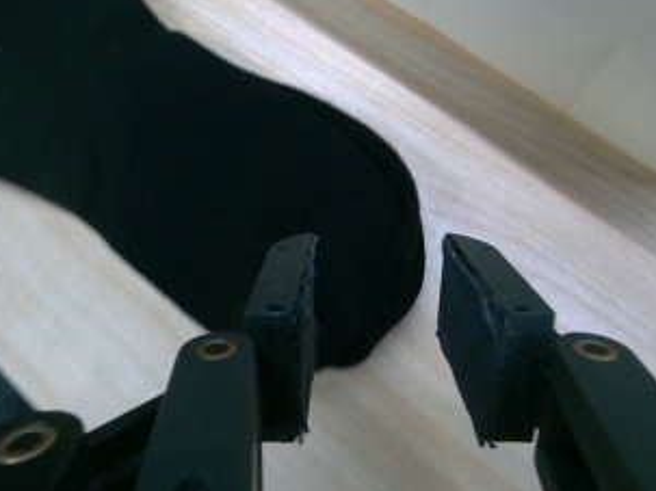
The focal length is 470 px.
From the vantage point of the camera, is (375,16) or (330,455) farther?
(375,16)

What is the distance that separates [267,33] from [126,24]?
0.193ft

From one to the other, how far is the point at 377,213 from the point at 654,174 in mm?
93

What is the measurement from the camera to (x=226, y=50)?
0.18m

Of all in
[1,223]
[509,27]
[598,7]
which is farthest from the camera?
[1,223]

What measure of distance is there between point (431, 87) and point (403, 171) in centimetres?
3.5

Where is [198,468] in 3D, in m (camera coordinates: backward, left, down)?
(-0.050, 0.014, 0.024)

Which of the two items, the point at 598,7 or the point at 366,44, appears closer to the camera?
the point at 598,7

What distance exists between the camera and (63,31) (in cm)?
19.3

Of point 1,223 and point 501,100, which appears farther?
point 1,223

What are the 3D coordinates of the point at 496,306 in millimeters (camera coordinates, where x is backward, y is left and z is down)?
(-74, -27, 10)

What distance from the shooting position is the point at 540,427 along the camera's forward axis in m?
0.07

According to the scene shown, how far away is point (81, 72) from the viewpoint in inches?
7.52

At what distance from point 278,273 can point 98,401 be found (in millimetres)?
119

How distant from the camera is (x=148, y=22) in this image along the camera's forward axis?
19.0cm

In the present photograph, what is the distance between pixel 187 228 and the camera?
0.17 m

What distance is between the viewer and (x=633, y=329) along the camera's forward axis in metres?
0.14

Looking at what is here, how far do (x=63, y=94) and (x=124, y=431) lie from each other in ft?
0.56

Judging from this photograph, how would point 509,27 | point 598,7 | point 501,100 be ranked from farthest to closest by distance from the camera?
point 501,100, point 509,27, point 598,7

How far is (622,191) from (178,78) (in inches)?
6.51

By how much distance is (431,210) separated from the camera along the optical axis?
0.529 ft

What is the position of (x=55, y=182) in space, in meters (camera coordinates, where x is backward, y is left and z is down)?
(-0.182, 0.105, -0.024)

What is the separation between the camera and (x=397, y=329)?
15.5 centimetres
